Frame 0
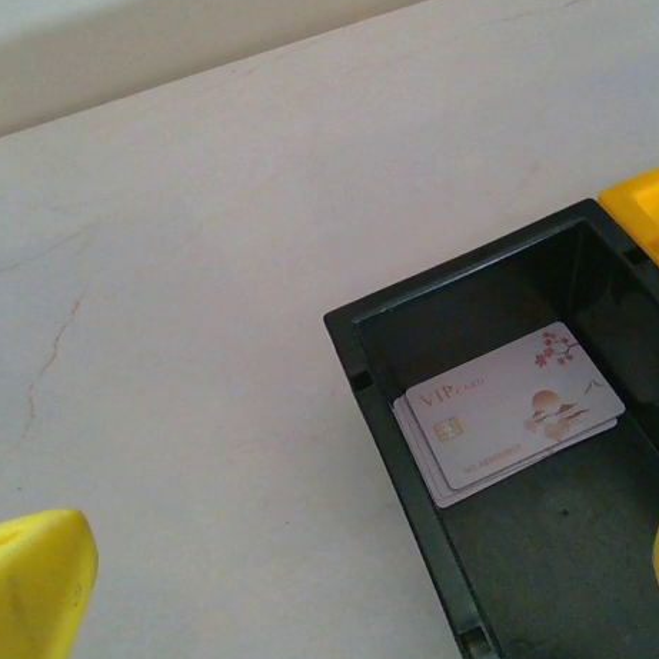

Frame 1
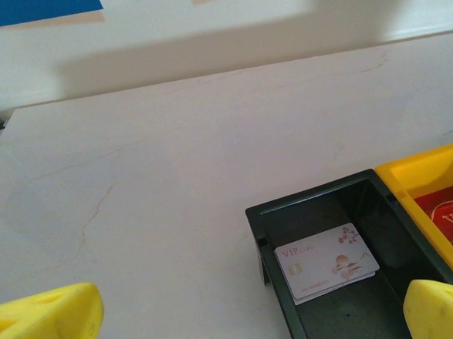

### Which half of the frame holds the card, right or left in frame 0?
right

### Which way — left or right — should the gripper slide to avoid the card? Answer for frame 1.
left

